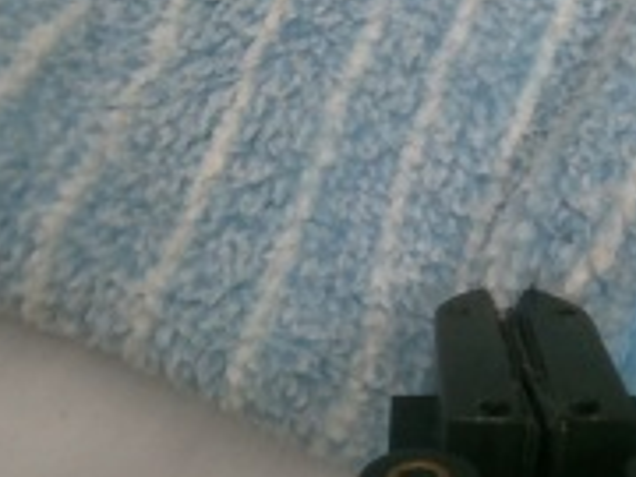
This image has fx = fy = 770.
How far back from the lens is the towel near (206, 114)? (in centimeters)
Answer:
I'd say 12.1 centimeters.
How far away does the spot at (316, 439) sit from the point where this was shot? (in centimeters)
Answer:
Depth: 10.7 centimeters.
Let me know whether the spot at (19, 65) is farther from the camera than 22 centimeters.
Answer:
nope
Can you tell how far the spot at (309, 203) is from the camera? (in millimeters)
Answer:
Close to 118 millimeters.
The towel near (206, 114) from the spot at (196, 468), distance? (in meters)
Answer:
That's roughly 0.061 meters.
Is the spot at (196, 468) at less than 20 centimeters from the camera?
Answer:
yep
